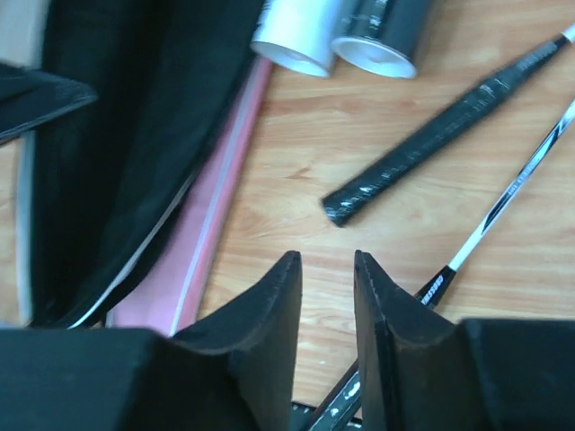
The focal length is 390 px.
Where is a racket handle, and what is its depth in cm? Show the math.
Position in the image: (478, 102)
Edges: (328, 215), (563, 36)
Size in pixels = sqrt((563 - 328)**2 + (215 - 36)**2) = 295 px
Physical size ~ 20.6 cm
Depth = focal length * physical size / size in pixels = 390 * 20.6 / 295 = 27.2 cm
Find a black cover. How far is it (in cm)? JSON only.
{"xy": [158, 51], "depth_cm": 35.5}
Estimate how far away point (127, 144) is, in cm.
34.9
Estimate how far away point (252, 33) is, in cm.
34.3
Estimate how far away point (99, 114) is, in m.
0.318
